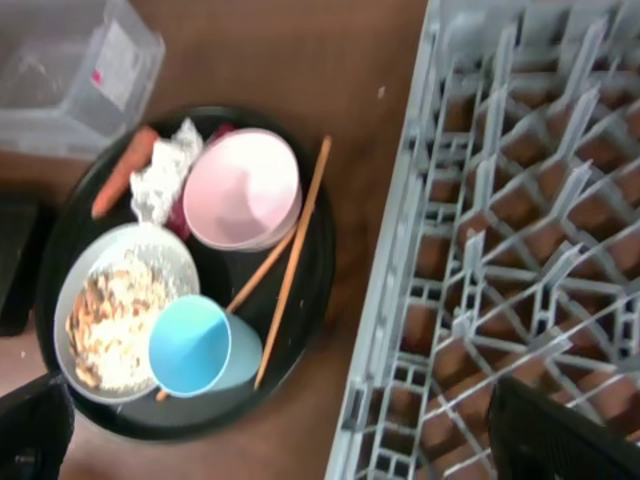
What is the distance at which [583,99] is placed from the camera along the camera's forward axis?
0.996ft

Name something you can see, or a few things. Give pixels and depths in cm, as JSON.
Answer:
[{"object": "crumpled napkin", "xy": [162, 174], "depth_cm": 48.0}]

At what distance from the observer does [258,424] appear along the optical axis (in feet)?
1.257

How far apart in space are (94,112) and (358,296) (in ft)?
1.210

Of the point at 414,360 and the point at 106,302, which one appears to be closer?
the point at 414,360

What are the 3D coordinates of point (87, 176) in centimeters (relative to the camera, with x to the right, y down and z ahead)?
(-29.2, -8.0, 51.2)

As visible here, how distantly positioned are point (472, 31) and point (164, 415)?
45.7cm

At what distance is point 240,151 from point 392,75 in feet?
0.587

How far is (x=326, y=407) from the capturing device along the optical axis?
1.221 feet

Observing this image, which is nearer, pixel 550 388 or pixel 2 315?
pixel 550 388

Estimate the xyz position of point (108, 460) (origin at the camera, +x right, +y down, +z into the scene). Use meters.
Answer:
(-0.211, 0.221, 0.410)

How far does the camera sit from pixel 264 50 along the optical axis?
1.730 ft

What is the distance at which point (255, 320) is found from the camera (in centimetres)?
41.1

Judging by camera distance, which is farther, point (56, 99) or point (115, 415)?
point (56, 99)

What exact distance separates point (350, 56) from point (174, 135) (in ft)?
0.742

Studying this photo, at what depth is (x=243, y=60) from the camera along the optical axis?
0.532m

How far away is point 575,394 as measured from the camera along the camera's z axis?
1.048 feet

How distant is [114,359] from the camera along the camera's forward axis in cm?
42.6
